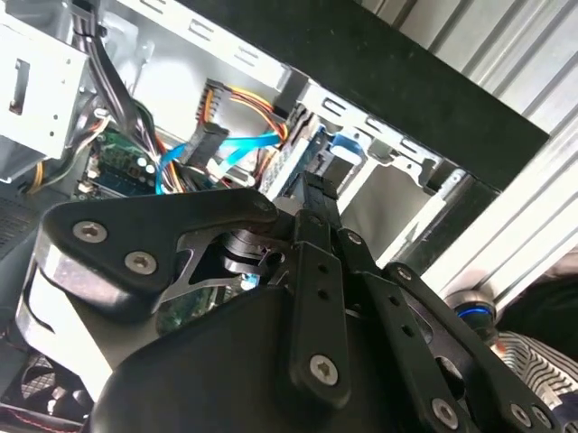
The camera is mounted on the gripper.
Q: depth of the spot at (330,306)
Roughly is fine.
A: 8 centimeters
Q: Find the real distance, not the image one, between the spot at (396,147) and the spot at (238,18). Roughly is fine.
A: 10 centimeters
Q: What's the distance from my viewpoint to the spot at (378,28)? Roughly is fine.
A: 15 centimeters
